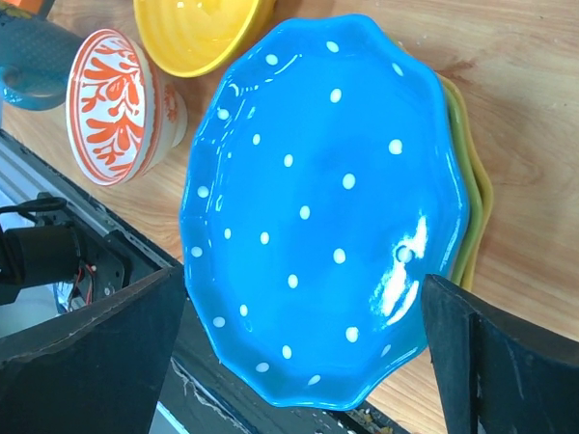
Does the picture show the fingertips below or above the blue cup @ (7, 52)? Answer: below
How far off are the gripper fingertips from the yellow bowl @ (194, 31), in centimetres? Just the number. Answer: 22.2
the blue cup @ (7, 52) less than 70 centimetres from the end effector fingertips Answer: yes
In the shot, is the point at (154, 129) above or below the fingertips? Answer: above
